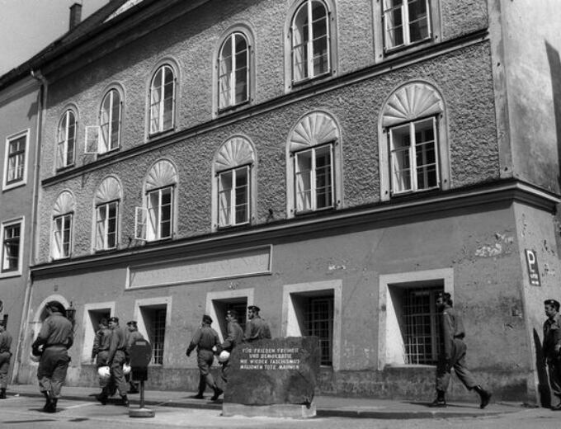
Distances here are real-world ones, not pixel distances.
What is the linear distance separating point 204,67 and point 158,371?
892cm

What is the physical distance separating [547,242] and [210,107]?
34.0 feet

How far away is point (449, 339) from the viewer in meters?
12.6

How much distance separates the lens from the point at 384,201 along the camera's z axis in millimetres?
15930

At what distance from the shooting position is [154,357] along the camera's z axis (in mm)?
21906

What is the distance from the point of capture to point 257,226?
18672 millimetres

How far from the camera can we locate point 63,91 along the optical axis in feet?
89.4

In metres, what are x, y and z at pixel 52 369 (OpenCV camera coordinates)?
(-4.13, 2.80, 13.13)

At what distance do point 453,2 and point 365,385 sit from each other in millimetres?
8343

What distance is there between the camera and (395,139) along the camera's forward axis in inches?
639

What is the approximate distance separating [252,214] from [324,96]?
362 cm

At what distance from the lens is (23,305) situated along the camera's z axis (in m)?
26.7

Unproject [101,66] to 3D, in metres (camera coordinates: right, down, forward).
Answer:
(-6.34, -5.23, 25.62)

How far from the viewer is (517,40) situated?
1521 centimetres

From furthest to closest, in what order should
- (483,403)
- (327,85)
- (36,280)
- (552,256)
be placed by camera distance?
(36,280)
(327,85)
(552,256)
(483,403)

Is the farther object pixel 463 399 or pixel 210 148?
pixel 210 148

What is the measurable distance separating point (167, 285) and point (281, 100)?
6499mm

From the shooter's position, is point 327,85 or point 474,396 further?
point 327,85

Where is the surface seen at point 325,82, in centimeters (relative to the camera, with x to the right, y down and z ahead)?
(110, -323, 1767)

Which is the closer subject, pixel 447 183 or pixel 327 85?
pixel 447 183

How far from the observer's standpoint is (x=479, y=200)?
47.0 ft

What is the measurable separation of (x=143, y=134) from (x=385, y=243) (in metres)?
10.4

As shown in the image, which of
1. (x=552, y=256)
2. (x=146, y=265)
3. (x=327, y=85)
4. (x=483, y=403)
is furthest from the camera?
(x=146, y=265)
